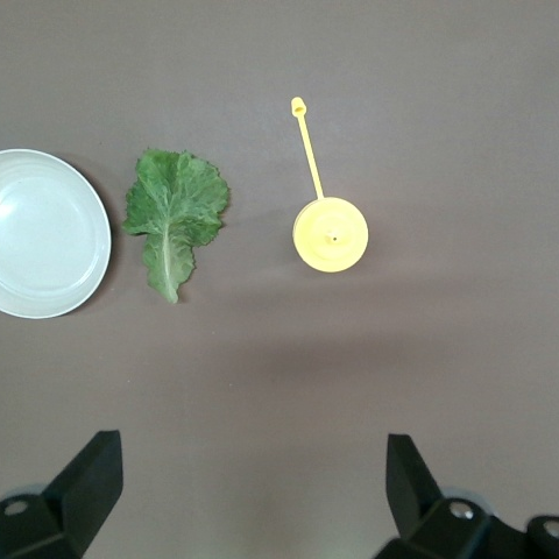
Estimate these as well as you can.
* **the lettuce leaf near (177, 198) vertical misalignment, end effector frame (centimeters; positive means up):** 11.3
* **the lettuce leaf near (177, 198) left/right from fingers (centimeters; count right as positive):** -11.3
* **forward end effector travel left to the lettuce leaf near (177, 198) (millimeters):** 373
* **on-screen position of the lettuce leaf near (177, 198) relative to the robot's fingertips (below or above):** above
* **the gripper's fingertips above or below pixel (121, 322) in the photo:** below
